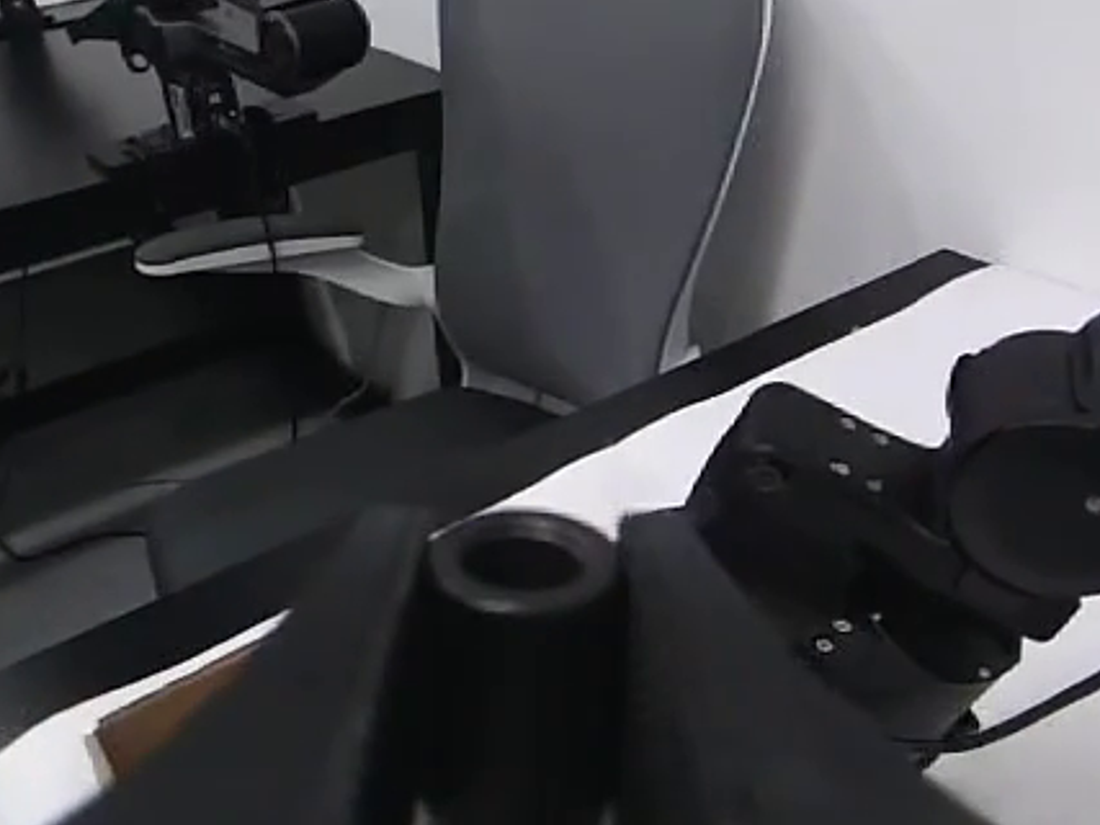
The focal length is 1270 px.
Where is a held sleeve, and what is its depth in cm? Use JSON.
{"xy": [519, 730], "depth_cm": 10.2}
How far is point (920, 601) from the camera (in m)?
0.43
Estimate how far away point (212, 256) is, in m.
1.35
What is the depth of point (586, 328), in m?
1.22
